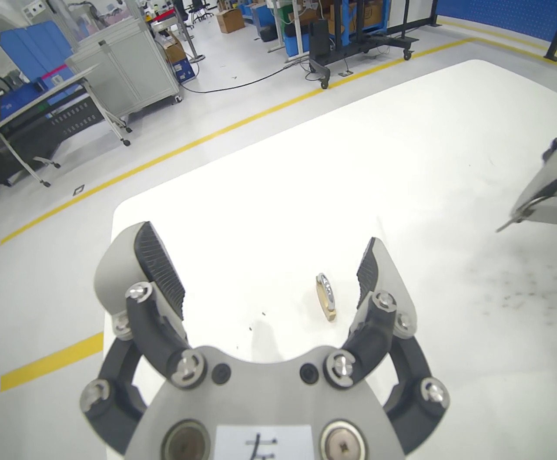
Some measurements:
Tell me how far into the scene the spot at (400,147) sits, measured from the camera. Roughly is fine.
=> Roughly 37 centimetres.
I want to know how far the spot at (266,111) is from the camera. Roughly is fine.
=> Roughly 205 centimetres.
Compute the depth difference, the spot at (71,238) minus the spot at (353,209). Roughly is fine.
=> Roughly 127 centimetres.
Say the depth of the spot at (52,285). Roughly is fine.
=> Roughly 136 centimetres.
Can you tell how far the spot at (390,38) is from the camera? Roughly is fine.
=> Roughly 205 centimetres.
